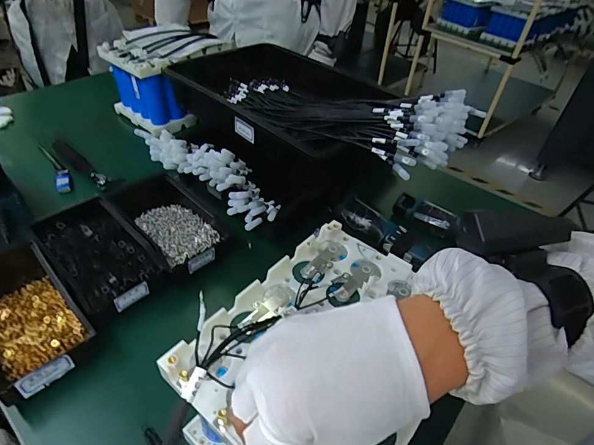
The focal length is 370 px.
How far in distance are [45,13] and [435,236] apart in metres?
1.344

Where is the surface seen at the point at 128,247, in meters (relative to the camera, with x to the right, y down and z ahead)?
(-0.231, 0.035, 0.512)

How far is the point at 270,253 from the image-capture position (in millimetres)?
611

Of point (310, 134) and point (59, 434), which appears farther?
point (310, 134)

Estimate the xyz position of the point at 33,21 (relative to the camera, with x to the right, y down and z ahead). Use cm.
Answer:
(-83.8, -64.0, 118.4)

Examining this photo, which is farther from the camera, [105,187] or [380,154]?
[105,187]

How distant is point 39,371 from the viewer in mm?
390

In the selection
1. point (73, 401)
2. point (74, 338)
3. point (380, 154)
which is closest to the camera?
point (73, 401)

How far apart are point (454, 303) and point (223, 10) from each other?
106.4 cm

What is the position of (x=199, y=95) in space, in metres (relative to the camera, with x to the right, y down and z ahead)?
(-0.177, -0.231, 0.678)

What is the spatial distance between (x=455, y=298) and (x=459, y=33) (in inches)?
104.57

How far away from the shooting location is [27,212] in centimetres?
58.4

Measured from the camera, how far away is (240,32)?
3.355ft

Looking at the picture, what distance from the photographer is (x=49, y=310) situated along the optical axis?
470 mm

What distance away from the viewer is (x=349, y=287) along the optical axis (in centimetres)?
36.6

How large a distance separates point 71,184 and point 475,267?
69.1cm

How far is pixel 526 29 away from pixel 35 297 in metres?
2.803

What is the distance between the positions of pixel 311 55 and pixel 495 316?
103.2cm

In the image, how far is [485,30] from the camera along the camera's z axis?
2.285m

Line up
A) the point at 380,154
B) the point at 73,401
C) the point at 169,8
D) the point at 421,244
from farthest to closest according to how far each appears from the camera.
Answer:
the point at 169,8
the point at 421,244
the point at 380,154
the point at 73,401

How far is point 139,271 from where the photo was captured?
1.629 feet

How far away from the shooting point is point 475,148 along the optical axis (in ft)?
8.622

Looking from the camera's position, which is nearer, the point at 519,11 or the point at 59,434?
the point at 59,434
